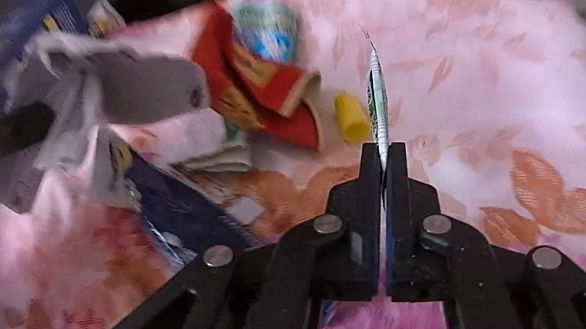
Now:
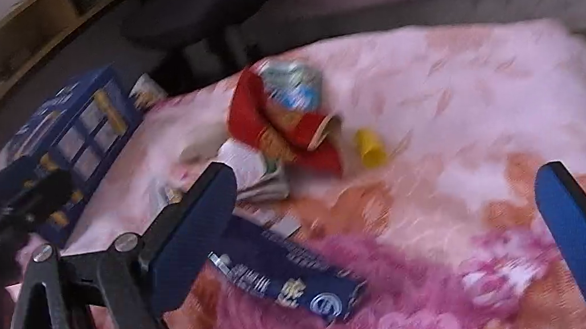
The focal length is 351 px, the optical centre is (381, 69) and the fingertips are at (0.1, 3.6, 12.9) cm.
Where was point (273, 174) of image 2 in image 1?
[235, 140]
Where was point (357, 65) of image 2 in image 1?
[343, 13]
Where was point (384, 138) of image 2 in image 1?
[369, 107]
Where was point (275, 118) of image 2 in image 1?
[243, 70]
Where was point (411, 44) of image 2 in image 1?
out of view
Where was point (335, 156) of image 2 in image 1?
[310, 124]
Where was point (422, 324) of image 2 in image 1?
out of view
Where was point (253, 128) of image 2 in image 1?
[215, 81]
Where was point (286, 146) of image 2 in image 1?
[252, 107]
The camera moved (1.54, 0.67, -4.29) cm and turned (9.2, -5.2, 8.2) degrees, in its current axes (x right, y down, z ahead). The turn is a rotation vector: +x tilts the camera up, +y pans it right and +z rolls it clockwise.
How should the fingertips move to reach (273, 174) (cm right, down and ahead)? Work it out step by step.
Match in image 1: (235, 140)
Lens distortion: significant, but it mostly cancels in the depth
Corrected for the turn = (235, 140) rotated by (-9.2, 5.2, -8.2) degrees = (280, 216)
Parallax in y = 216 - 174 = 42 px
Pixels from centre = 216 - 69 = 147 px
Depth = (focal length * move down - pixels from centre * move ahead) / parallax = (351 * 0.67 - 147 * (-4.29)) / 42 = (235.17 - (-630.63)) / 42 = 865.8 / 42 = 20.6 cm
Right of the camera: about -6.8 cm
Down from the camera: about 6.6 cm
From the fingertips = (right, down, depth) - fingertips = (-6.8, 6.6, 20.6) - (0.1, 3.6, 12.9) = (-6.9, 3.0, 7.7) cm
Is that point where the fingertips would close? no
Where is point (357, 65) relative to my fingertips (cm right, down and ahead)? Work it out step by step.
Match in image 1: (343, 13)
Lens distortion: small
Corrected for the turn = (343, 13) rotated by (-9.2, 5.2, -8.2) degrees = (372, 73)
Parallax in x = 372 - 357 = 15 px
Pixels from centre = 372 - 381 = -9 px
Depth = (focal length * move right - pixels from centre * move ahead) / parallax = (351 * 1.54 - (-9) * (-4.29)) / 15 = (540.54 - 38.61) / 15 = 501.93 / 15 = 33.5 cm
Right of the camera = (x - centre x) * depth / focal length = (357 - 381) * 33.5 / 351 = -2.3 cm
Down from the camera = (y - centre y) * depth / focal length = (65 - 69) * 33.5 / 351 = -0.4 cm
From the fingertips = (right, down, depth) - fingertips = (-2.3, -0.4, 33.5) - (0.1, 3.6, 12.9) = (-2.4, -4.0, 20.6) cm
Is that point where the fingertips would close? no
